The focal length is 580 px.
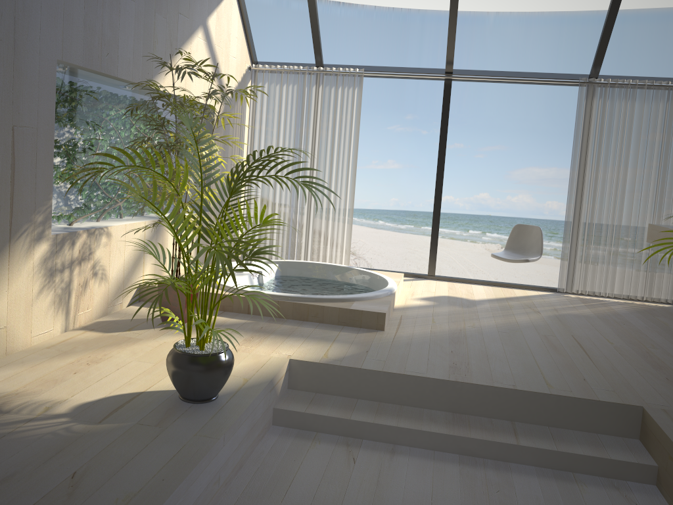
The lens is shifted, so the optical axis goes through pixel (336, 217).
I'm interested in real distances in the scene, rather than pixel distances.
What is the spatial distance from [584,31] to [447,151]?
178 inches

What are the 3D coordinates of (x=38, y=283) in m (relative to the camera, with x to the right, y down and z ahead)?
(-1.64, 0.36, 3.19)

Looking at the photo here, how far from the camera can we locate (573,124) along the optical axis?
15074 millimetres

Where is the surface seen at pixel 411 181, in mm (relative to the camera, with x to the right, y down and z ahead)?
(2088, -1010, 16146)

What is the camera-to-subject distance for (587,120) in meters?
5.56

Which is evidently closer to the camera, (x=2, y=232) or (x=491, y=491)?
(x=491, y=491)

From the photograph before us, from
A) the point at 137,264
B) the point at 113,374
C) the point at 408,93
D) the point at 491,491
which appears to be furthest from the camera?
the point at 408,93

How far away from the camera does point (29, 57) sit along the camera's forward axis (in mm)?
2980

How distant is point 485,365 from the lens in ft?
11.0

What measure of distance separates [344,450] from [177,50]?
128 inches

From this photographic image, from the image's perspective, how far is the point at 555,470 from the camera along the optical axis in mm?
2737

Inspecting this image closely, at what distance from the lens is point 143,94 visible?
13.8ft

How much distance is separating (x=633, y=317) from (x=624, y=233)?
97 centimetres

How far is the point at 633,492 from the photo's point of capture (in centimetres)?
259

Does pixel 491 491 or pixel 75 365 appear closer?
pixel 491 491

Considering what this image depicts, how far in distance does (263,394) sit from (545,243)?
45.9 feet

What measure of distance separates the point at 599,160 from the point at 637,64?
35.0 feet

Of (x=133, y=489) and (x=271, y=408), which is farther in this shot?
(x=271, y=408)

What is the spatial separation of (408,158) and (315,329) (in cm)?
1264

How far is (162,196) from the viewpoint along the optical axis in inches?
92.9

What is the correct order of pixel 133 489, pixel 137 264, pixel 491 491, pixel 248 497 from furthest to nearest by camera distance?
1. pixel 137 264
2. pixel 491 491
3. pixel 248 497
4. pixel 133 489

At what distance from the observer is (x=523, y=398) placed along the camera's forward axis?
3015mm

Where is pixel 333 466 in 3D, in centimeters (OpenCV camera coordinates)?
(-1, 112, 262)
